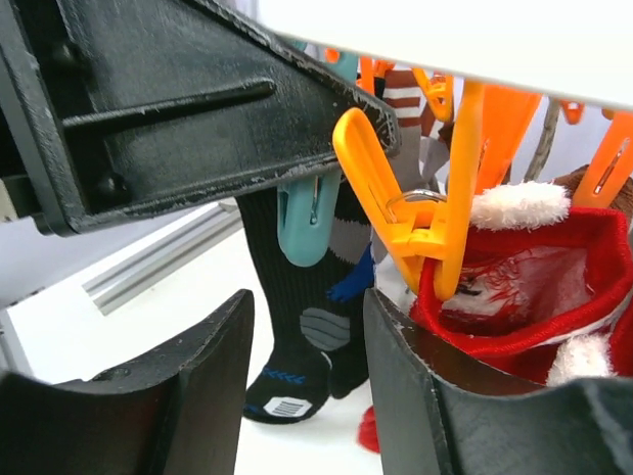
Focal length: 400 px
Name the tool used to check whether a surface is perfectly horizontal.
A spirit level.
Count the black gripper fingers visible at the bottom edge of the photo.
Two fingers.
So how far away from us is the point at (84, 365) in this picture?
Maybe 0.519 m.
Quick one: depth of the point at (265, 93)?
The depth is 0.103 m.
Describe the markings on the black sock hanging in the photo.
The black sock has grey patches and blue markings on it.
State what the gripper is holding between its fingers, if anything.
The gripper does not appear to be holding anything; its fingers are apart.
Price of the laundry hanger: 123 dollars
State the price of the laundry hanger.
123 dollars
What's the z-distance of the teal clip at (309, 220) from the camera?
0.119 m, roughly.
